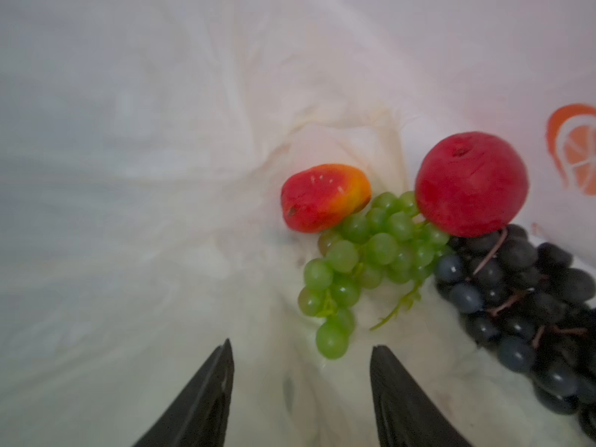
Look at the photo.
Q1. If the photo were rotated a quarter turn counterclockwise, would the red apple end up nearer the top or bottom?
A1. Top

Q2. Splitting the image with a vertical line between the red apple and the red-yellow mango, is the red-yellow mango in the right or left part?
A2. Left

